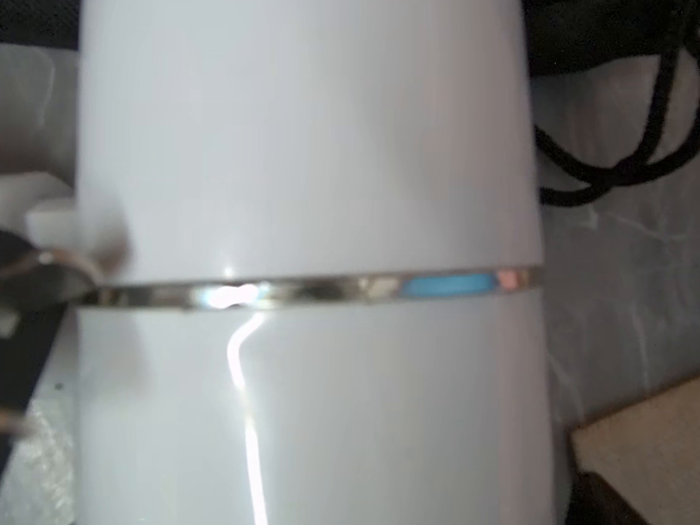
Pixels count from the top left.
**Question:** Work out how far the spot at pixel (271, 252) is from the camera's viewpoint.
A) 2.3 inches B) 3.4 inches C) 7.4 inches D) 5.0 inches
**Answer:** A

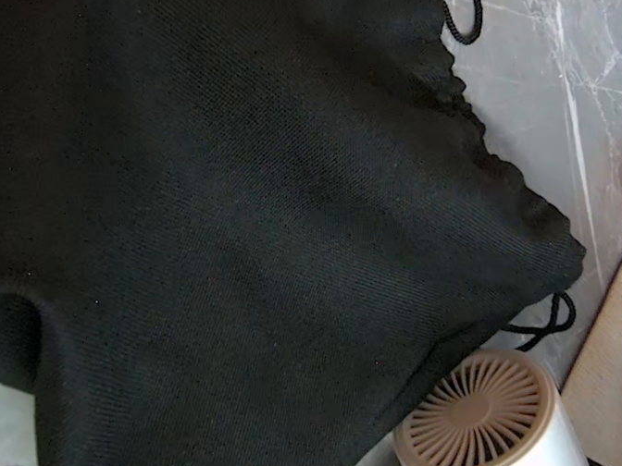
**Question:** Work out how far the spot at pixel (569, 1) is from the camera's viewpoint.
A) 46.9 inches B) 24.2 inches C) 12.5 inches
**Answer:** C

